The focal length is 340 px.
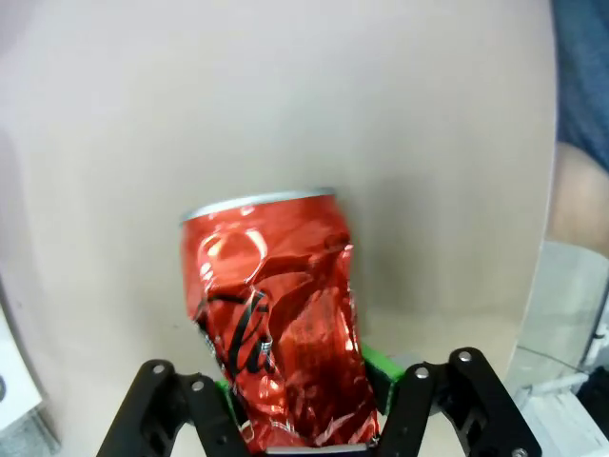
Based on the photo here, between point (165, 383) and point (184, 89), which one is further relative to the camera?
point (184, 89)

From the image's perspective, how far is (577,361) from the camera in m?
1.126

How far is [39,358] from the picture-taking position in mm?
180

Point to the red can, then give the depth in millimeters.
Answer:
(277, 315), 99 millimeters

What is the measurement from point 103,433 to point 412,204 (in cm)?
25.6

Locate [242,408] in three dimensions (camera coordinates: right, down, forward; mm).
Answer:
(-20, 55, 100)

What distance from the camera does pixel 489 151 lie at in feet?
0.434

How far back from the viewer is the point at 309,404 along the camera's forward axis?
0.101 m

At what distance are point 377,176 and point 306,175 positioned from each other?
29 millimetres

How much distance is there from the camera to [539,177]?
0.437 ft

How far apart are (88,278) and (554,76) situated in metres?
0.254

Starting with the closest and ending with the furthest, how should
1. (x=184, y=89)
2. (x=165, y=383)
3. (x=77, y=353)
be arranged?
(x=165, y=383) → (x=184, y=89) → (x=77, y=353)

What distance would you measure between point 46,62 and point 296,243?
0.166 m

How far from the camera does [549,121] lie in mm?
126

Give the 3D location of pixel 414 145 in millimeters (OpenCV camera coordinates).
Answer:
(45, -37, 134)

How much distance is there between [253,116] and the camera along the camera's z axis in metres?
0.134

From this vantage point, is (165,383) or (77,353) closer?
(165,383)

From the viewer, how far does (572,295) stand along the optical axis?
1045 millimetres
